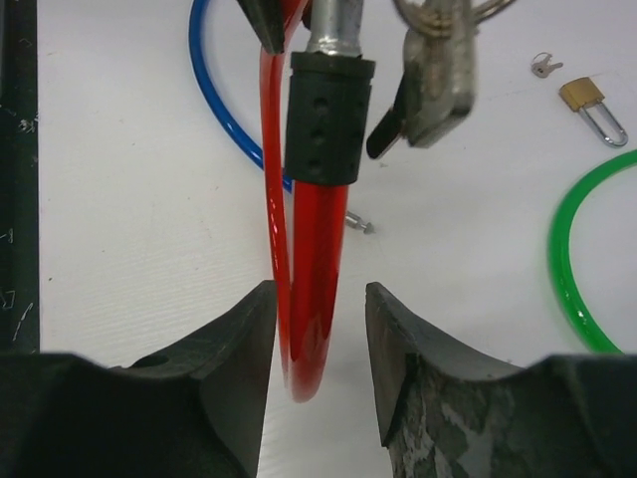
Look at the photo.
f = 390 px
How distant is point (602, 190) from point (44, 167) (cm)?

45.4 cm

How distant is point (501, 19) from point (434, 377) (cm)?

45.9 cm

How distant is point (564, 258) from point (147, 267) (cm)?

30.1 cm

